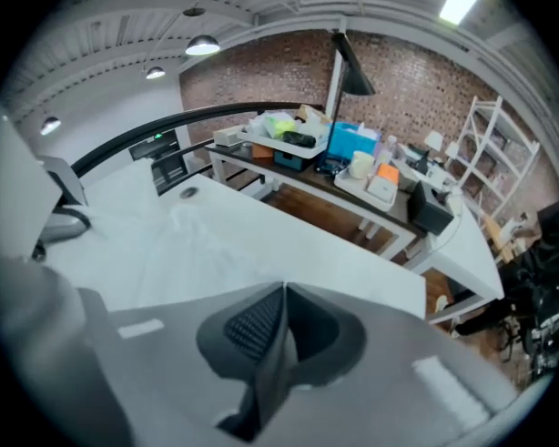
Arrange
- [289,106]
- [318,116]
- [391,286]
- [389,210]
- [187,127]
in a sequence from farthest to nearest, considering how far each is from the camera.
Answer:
[187,127] > [289,106] > [318,116] > [389,210] > [391,286]

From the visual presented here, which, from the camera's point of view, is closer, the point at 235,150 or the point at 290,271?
the point at 290,271

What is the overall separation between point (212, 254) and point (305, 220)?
3.974ft

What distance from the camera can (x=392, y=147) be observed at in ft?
1.67

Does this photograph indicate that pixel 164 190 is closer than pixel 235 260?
No

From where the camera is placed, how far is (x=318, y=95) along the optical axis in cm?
174.0

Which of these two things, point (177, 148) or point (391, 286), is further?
point (177, 148)

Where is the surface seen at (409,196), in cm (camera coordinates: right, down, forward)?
(57.6, -11.5, 46.0)

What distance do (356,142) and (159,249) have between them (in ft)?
2.85

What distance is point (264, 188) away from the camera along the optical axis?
5.159 feet

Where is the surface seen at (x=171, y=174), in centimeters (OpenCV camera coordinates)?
(-467.8, -205.9, 486.0)

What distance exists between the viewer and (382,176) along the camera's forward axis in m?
0.38

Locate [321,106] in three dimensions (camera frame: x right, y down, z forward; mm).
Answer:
(708, -1993, 1812)

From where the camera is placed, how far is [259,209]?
1.172 ft

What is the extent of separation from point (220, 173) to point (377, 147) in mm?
982

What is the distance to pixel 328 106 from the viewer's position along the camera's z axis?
5.578 feet

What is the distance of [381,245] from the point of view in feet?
3.89

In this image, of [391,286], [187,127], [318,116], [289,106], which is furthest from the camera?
[187,127]

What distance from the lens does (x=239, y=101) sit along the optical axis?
2.57 m

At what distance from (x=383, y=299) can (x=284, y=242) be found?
23.5 centimetres

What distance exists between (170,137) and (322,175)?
657.1cm

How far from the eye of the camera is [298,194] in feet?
5.48

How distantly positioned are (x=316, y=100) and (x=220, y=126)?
3.00 metres
